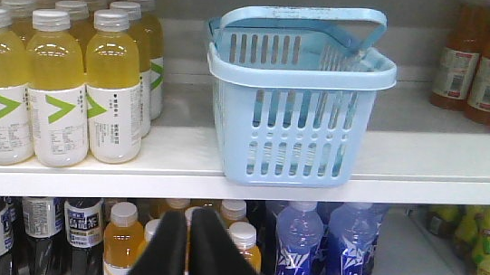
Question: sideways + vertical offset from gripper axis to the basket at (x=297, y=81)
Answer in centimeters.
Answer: 11.3 cm to the right; 4.6 cm down

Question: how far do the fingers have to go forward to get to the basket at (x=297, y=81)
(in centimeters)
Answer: 32.5 cm

